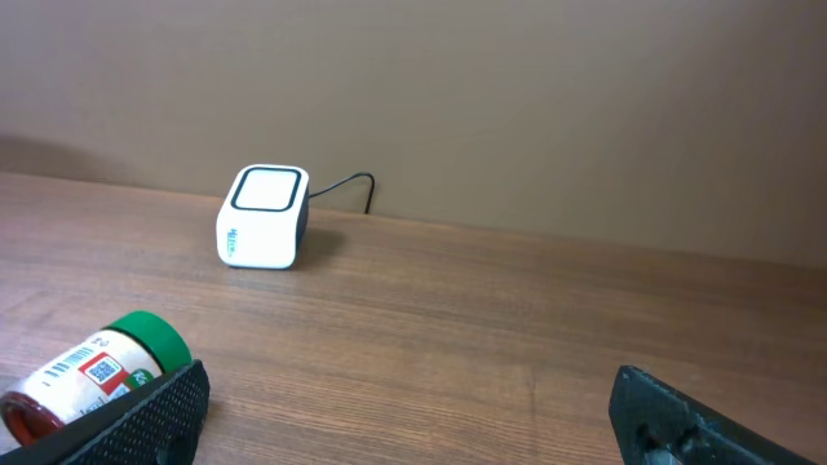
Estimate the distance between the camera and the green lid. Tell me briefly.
I'd estimate 287 mm.

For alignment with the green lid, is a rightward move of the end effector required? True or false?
false

